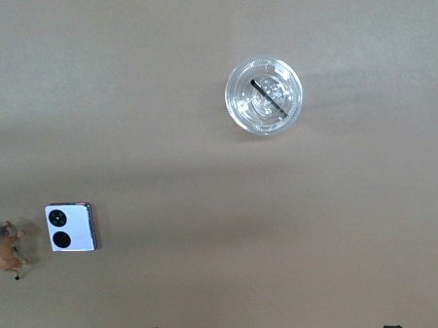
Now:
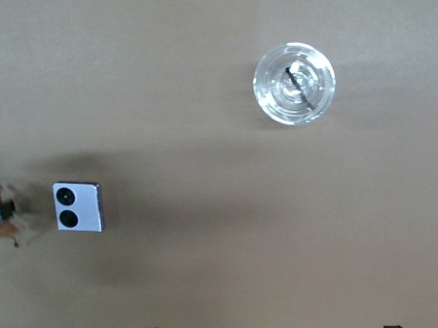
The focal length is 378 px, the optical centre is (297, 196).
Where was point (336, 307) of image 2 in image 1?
[328, 311]
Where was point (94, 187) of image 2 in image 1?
[85, 207]
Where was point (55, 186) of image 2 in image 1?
[47, 209]
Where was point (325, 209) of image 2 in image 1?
[310, 215]
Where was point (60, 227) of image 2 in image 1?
[54, 248]
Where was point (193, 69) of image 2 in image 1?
[172, 88]
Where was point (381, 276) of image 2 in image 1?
[370, 279]
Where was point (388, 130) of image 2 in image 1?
[365, 135]
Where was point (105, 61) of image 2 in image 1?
[89, 86]
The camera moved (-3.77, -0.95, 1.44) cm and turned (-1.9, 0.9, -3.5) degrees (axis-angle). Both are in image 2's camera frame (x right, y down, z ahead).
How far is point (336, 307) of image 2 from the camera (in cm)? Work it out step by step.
In image 1: (328, 311)
Lens distortion: small
Corrected for the turn = (328, 311) rotated by (1.9, -0.9, 3.5) degrees = (315, 299)
Parallax in x = 315 − 336 = -21 px
Pixels from centre = 315 − 297 = 18 px
Depth = (focal length × move right − pixels from centre × move ahead) / parallax = (378 × (-3.77) − 18 × 1.44) / (-21) = (-1425.06 − 25.92) / (-21) = -1450.98 / (-21) = 69.1 cm
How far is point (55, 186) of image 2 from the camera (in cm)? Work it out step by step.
In image 1: (47, 209)
Lens distortion: small
Corrected for the turn = (47, 209) rotated by (1.9, -0.9, 3.5) degrees = (38, 181)
Parallax in x = 38 − 55 = -17 px
Pixels from centre = 38 − 297 = -259 px
Depth = (focal length × move right − pixels from centre × move ahead) / parallax = (378 × (-3.77) − (-259) × 1.44) / (-17) = (-1425.06 − (-372.96)) / (-17) = -1052.1 / (-17) = 61.9 cm
